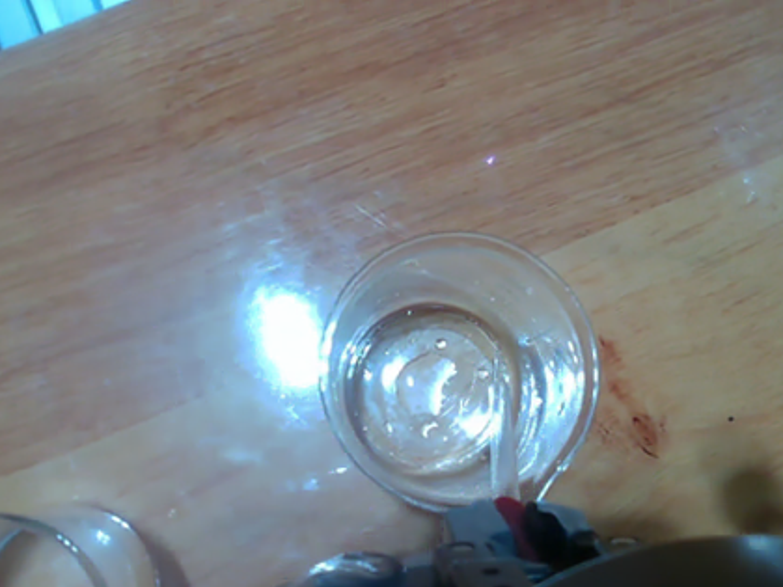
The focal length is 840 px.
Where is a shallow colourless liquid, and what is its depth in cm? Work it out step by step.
Location: (442, 377)
Edge pixels: (345, 377), (544, 409)
Apparent span = sqrt((544 - 345)**2 + (409 - 377)**2) = 202 px
True span ~ 7.9 cm
Distance = focal length * true span / apparent span = 840 * 7.9 / 202 = 32.9 cm
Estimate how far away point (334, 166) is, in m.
0.348
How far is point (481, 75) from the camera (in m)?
0.353
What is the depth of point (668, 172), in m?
0.350
